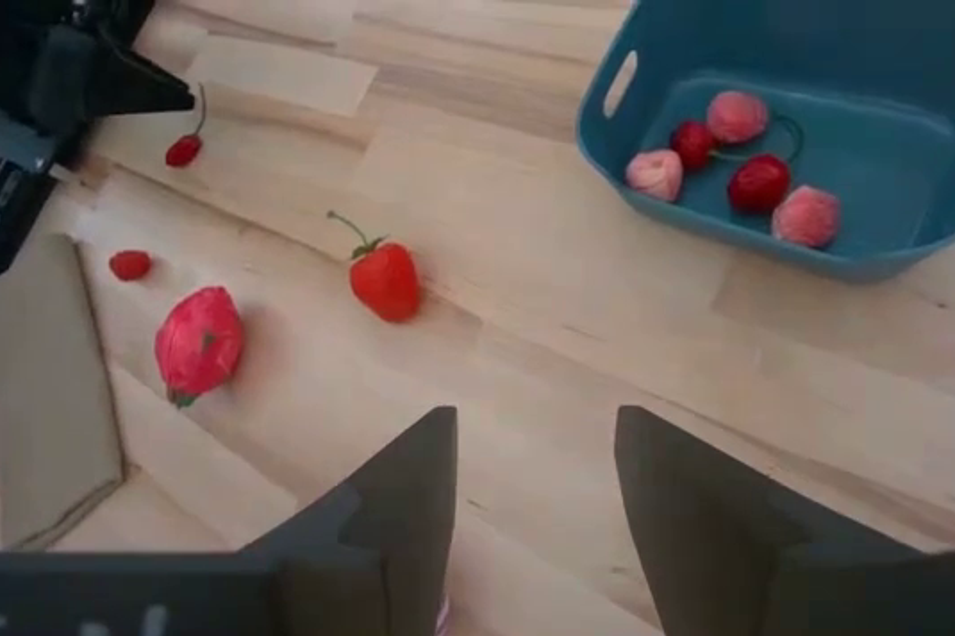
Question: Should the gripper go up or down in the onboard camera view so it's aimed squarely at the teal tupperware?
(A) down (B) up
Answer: (B)

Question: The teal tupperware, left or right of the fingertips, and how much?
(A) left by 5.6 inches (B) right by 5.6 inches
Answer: (B)

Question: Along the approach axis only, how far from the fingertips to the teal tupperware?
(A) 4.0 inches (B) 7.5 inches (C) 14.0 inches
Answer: (B)

